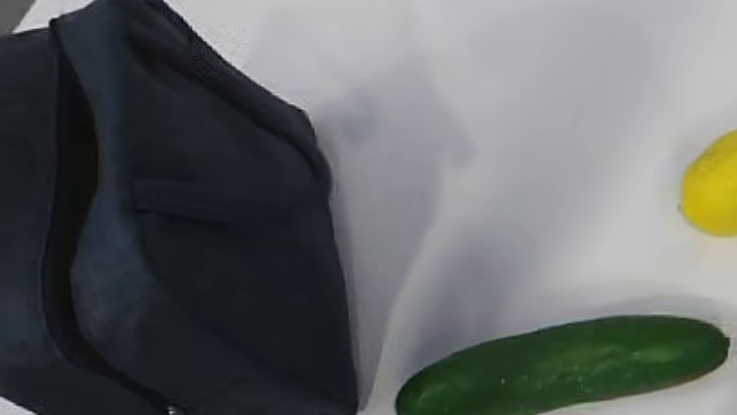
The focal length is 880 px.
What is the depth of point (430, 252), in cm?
54.5
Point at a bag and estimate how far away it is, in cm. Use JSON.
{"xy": [141, 273], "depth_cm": 37.0}
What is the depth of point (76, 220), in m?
0.40
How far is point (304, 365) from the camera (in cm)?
48.6
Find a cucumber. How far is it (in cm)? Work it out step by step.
Location: (500, 381)
Opposite edges: (395, 408), (719, 330)
Span in pixels = √((719 - 395)² + (408 - 330)²) = 333 px
Actual span ≈ 16.7 cm
Depth = focal length × actual span / span in pixels = 880 × 16.7 / 333 = 44.1 cm
